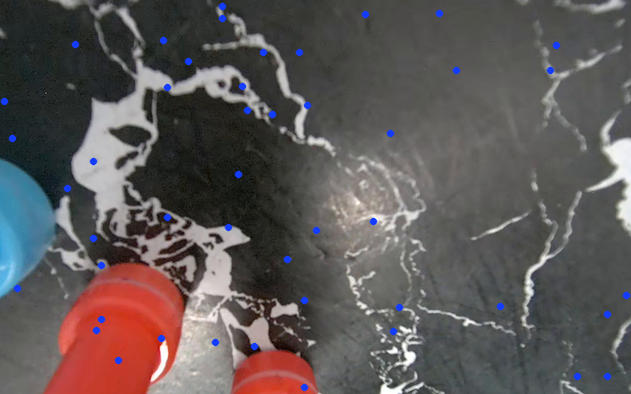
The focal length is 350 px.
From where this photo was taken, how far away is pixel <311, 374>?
about 9.6 centimeters

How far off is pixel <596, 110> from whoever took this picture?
about 9.3 centimeters

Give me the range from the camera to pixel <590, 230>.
about 10.5 centimeters

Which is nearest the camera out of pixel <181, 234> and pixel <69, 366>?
pixel <69, 366>

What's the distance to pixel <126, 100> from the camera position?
about 7.2 centimeters

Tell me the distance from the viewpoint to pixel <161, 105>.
about 7.3 centimeters

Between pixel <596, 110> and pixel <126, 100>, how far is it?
about 10.6 centimeters

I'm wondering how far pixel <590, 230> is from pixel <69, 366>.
about 13.1 centimeters

